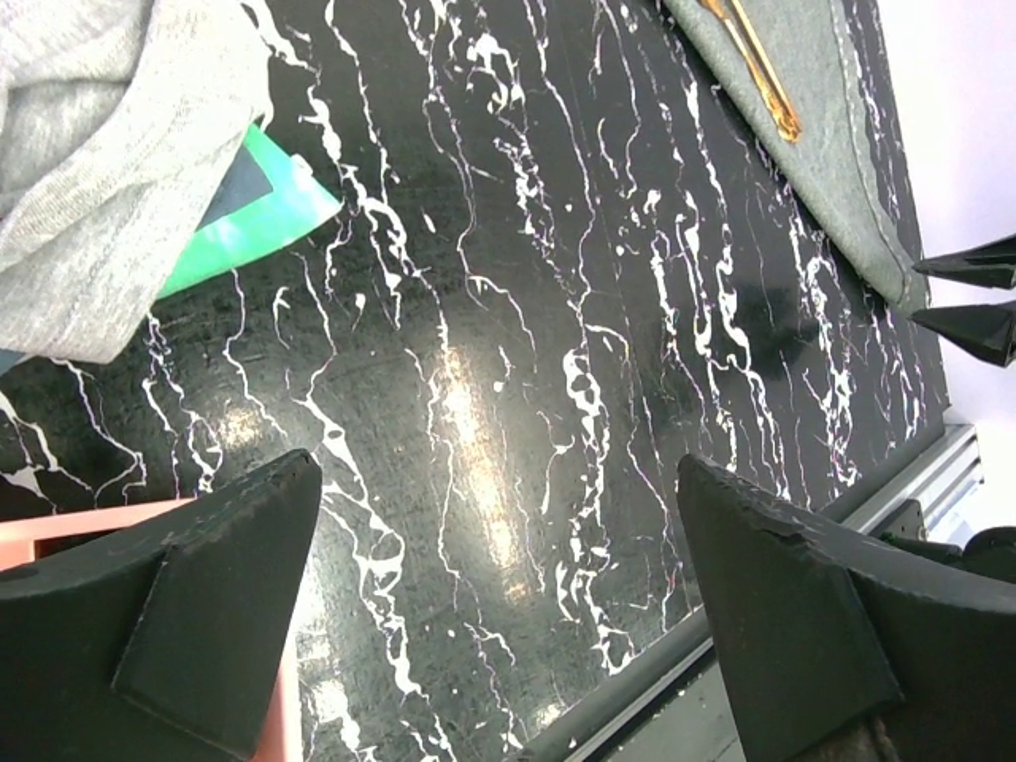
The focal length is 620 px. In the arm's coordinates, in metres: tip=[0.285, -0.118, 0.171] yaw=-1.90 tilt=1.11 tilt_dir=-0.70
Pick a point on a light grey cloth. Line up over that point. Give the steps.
Light grey cloth: at (132, 99)
Going straight down, the gripper lands at: (295, 462)
Gap right in the picture ≈ -0.078 m
Gap up in the picture ≈ 0.117 m
Picture right, in the arm's axes = (cos(yaw), sin(yaw)) = (cos(-1.90), sin(-1.90)) = (-0.323, -0.946)
Picture up, in the arm's axes = (-sin(yaw), cos(yaw)) = (0.946, -0.323)
Move = gap right × picture right + gap up × picture up = -0.078 × (-0.323, -0.946) + 0.117 × (0.946, -0.323) = (0.136, 0.036) m
New position = tip + move = (0.285, -0.118) + (0.136, 0.036) = (0.421, -0.082) m
Distance to move = √(0.136² + 0.036²) = 0.141 m
Lined up before moving (within 0.02 m)? 0.141 ≥ 0.02, so no
